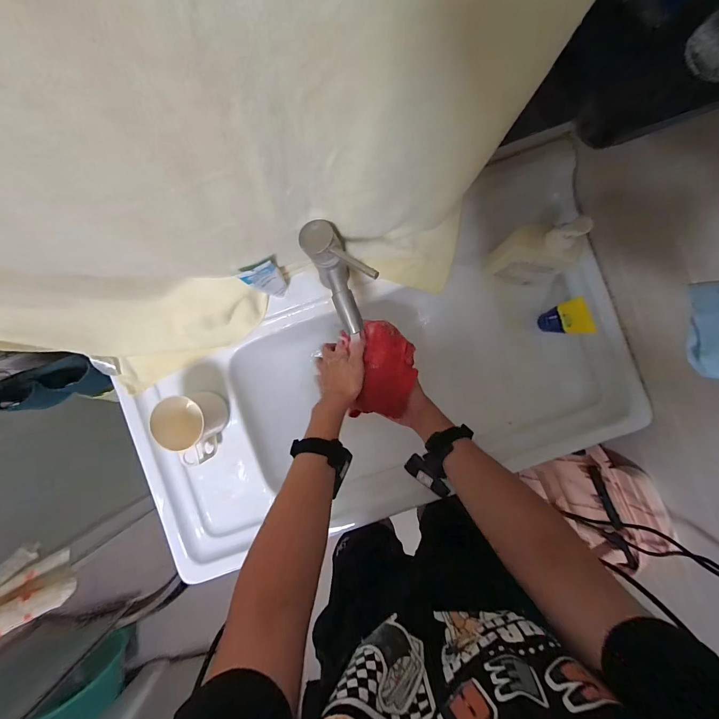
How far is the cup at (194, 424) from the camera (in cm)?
55.4
